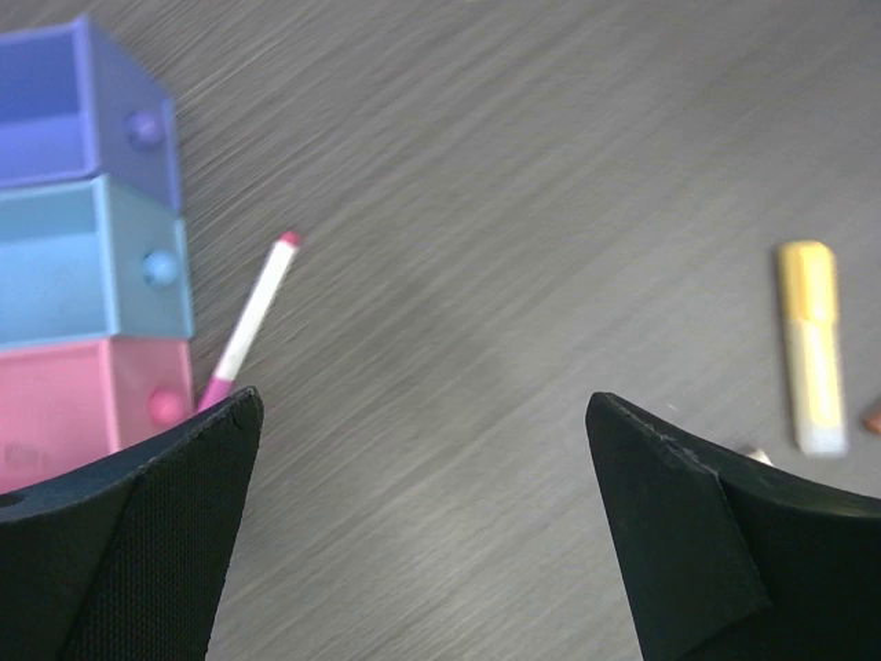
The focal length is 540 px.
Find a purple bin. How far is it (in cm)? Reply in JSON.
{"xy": [97, 113], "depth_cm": 24.7}
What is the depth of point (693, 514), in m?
0.09
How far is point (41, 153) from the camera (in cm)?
32.2
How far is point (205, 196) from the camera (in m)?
0.32
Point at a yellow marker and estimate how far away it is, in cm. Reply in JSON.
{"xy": [808, 295], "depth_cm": 29.3}
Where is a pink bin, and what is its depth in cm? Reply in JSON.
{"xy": [77, 400], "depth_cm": 31.3}
